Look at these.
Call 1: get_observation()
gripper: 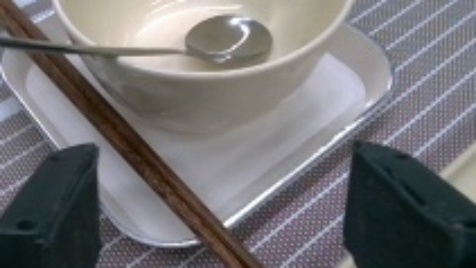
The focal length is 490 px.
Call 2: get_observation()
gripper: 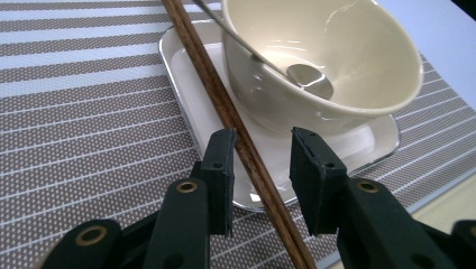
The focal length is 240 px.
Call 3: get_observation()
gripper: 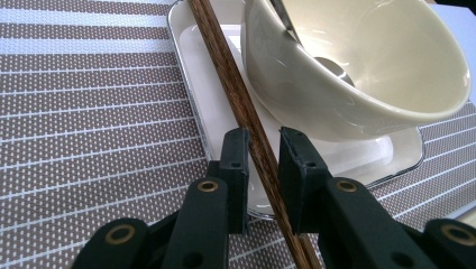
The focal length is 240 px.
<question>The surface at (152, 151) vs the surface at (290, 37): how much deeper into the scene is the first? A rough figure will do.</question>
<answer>36 mm</answer>
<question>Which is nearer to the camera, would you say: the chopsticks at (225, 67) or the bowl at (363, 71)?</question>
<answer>the chopsticks</answer>
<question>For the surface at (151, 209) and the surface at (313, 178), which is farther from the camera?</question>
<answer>the surface at (151, 209)</answer>
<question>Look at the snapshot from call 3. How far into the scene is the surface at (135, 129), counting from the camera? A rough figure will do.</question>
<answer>126 mm</answer>
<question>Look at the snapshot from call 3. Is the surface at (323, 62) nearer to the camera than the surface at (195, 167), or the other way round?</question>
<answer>the surface at (195, 167)</answer>
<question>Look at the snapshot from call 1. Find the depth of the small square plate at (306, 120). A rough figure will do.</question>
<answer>235 mm</answer>
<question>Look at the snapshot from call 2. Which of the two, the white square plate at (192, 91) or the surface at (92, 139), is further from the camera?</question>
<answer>the white square plate at (192, 91)</answer>
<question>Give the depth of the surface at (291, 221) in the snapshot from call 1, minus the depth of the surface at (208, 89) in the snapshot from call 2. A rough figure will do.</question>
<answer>55 mm</answer>
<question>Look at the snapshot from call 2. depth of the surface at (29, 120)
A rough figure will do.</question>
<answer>139 mm</answer>
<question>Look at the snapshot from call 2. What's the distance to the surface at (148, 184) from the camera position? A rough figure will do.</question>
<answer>136 mm</answer>
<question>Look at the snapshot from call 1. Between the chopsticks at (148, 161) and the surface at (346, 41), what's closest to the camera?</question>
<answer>the chopsticks at (148, 161)</answer>
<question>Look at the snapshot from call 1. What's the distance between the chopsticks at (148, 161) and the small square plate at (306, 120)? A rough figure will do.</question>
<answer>81 mm</answer>
